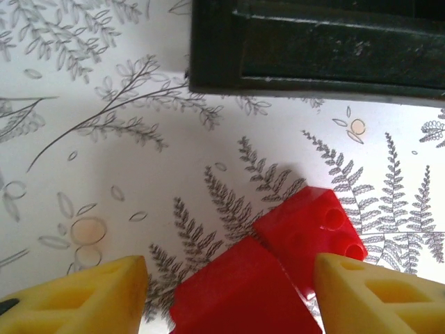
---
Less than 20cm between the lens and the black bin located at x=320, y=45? yes
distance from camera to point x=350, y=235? 10.3cm
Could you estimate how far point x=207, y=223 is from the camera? 11.4cm
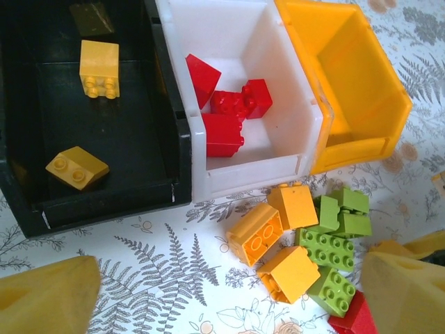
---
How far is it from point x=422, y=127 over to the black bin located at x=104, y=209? 44.2cm
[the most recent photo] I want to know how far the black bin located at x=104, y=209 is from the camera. 20.0cm
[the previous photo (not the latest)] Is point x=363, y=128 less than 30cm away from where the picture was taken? yes
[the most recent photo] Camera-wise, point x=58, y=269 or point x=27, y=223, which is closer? point x=58, y=269
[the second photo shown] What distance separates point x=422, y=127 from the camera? 39.9cm
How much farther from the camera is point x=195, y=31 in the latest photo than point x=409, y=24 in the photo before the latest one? 19.1cm
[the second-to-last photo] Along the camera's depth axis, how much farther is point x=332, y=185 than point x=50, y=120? 2.2cm
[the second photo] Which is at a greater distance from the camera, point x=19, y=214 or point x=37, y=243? point x=37, y=243
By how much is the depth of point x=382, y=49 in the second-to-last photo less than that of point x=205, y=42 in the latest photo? 20.6cm
